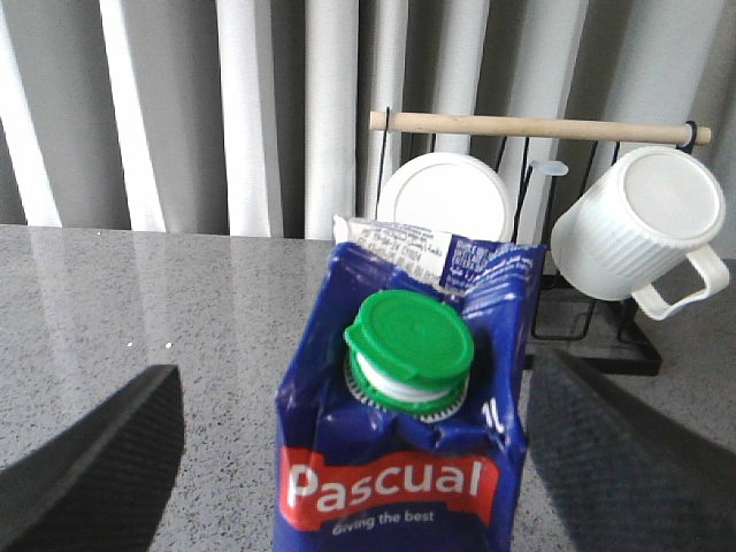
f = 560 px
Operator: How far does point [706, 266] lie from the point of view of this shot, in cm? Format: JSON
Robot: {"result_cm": 35.3}
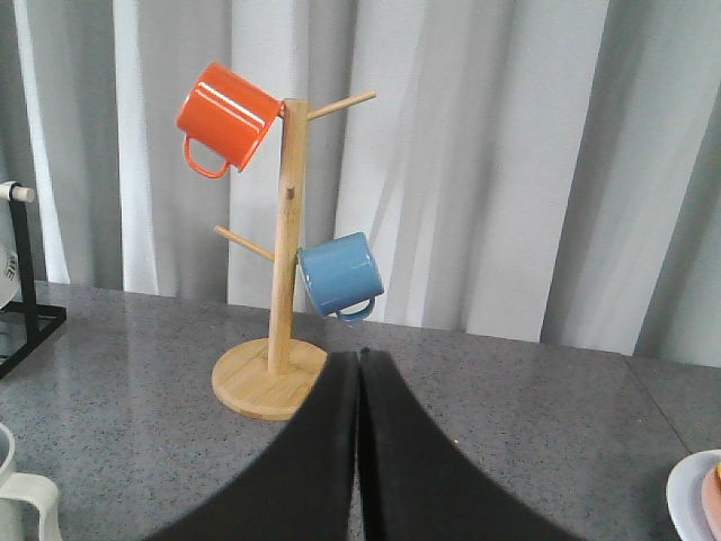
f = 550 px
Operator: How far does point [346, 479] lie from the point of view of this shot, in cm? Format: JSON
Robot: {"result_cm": 7.0}
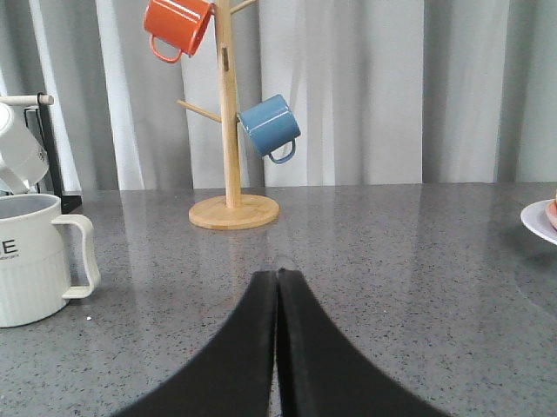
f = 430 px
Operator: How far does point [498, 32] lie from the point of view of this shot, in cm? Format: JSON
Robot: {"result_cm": 67.1}
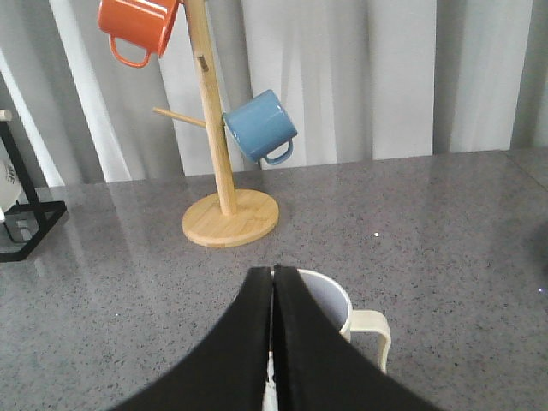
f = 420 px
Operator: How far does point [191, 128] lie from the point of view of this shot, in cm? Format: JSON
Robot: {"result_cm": 68.1}
